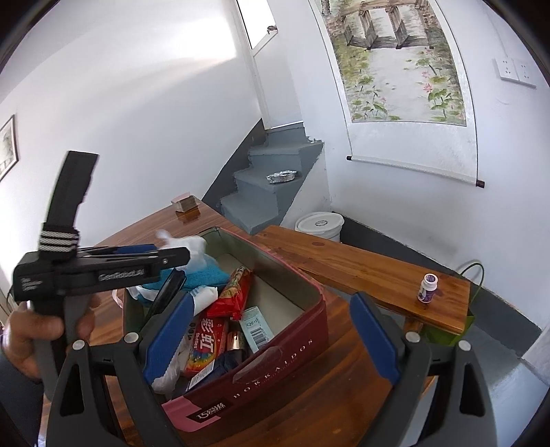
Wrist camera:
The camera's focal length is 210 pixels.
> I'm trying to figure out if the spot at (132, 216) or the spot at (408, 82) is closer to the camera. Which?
spot at (408, 82)
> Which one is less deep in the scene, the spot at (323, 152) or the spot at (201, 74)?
spot at (323, 152)
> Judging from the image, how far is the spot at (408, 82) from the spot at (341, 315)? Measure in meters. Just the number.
0.95
